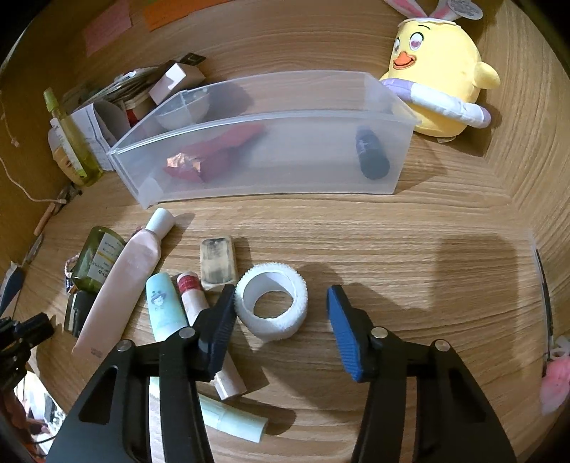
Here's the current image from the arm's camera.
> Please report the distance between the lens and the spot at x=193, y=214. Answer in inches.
7.5 in
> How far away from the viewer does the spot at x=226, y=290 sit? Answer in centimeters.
10.8 cm
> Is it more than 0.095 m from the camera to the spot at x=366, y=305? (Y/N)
Y
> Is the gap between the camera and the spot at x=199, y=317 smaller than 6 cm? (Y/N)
N
